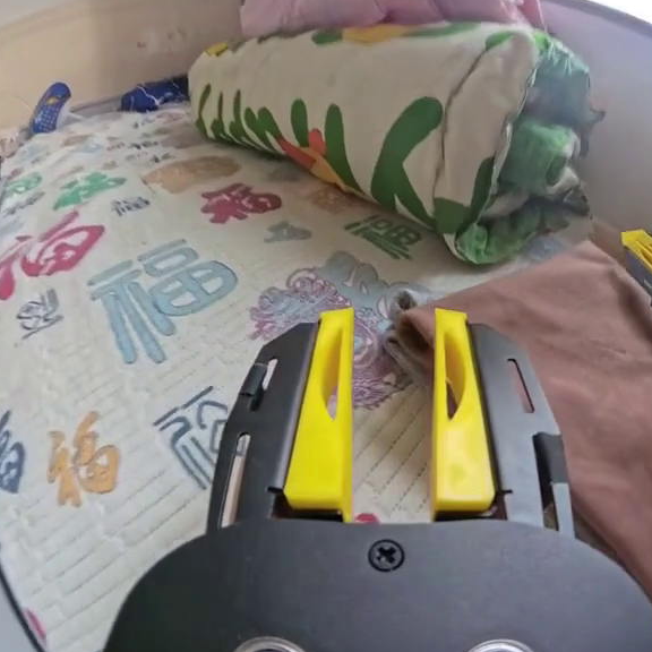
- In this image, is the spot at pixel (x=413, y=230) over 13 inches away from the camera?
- Yep.
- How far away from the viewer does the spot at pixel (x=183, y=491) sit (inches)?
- Approximately 7.7 inches.
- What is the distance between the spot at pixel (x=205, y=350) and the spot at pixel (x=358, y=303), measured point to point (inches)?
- Approximately 6.2 inches.
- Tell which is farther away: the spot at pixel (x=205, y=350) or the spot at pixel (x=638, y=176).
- The spot at pixel (x=638, y=176).
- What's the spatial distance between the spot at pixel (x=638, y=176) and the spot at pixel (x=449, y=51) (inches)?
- Approximately 25.8 inches.
